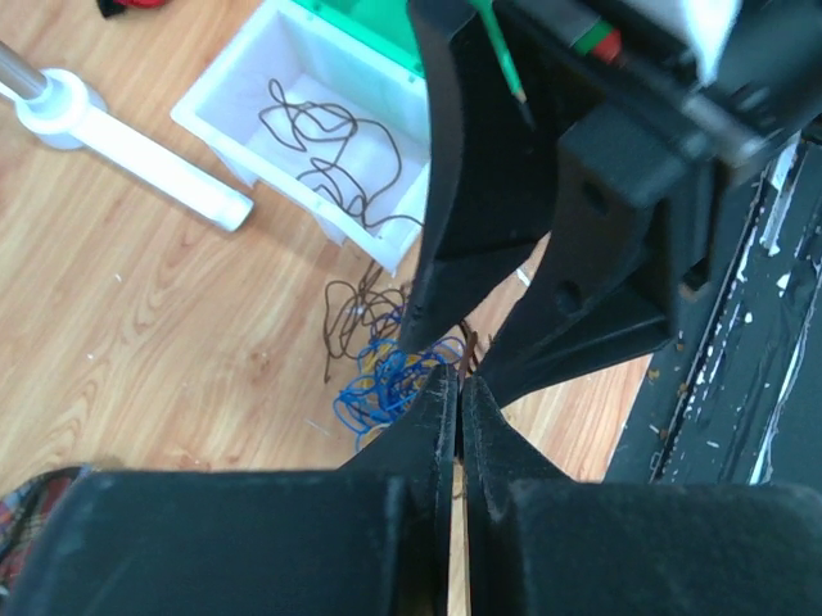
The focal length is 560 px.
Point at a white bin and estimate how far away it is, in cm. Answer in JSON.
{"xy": [294, 53], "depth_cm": 43.7}
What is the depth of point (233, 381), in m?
0.422
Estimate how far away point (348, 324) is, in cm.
43.2
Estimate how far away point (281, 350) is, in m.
0.428
